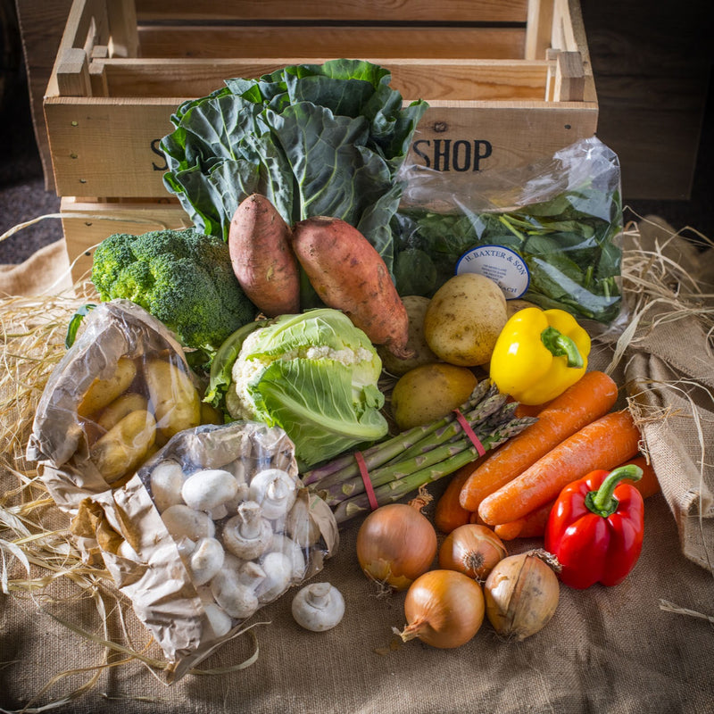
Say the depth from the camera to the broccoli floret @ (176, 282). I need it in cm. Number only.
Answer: 105
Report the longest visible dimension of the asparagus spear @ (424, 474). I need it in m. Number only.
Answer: 0.20
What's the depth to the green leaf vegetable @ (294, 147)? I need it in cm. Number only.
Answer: 108
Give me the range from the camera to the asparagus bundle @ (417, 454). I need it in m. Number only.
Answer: 1.05
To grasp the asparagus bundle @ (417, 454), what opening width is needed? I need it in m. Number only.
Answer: 0.05
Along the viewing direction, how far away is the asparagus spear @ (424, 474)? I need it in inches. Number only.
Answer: 41
